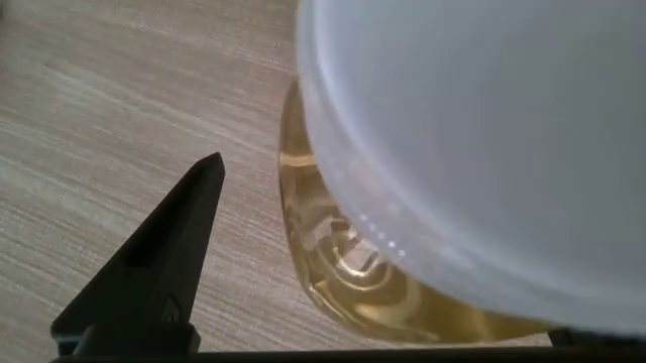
Depth estimate for the spot at column 143, row 124, please.
A) 189.9 centimeters B) 21.7 centimeters C) 92.2 centimeters D) 44.7 centimeters
Answer: B
the depth at the spot at column 207, row 141?
A) 34.5 centimeters B) 94.1 centimeters C) 20.9 centimeters D) 57.0 centimeters
Answer: C
How far does the spot at column 183, row 132 lie from the point of view of this shot?
A) 21.2 centimeters B) 33.5 centimeters
Answer: A
I'd like the distance from the camera to the spot at column 41, row 134.
A) 47.3 centimeters B) 22.4 centimeters C) 5.0 centimeters D) 10.6 centimeters
Answer: B
I'm wondering how far the spot at column 41, row 134 is from the spot at column 183, row 132.
A) 18.2 centimeters B) 5.8 centimeters C) 10.3 centimeters
Answer: C
